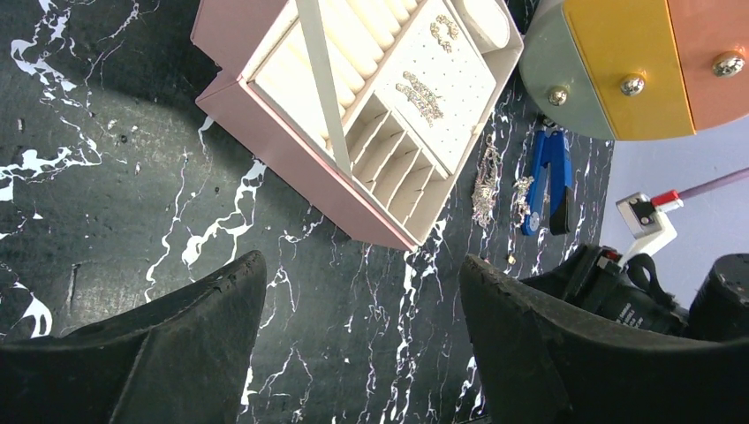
> How much left-right adjustment before the fingers are lined up with the white oval cushion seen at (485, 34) in cm? Return JSON. Use signs: + is right.
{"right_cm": 10.0}
> Would the gripper still be short of the white oval cushion after advancing 16 centimeters in the direction it points? Return JSON.
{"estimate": true}
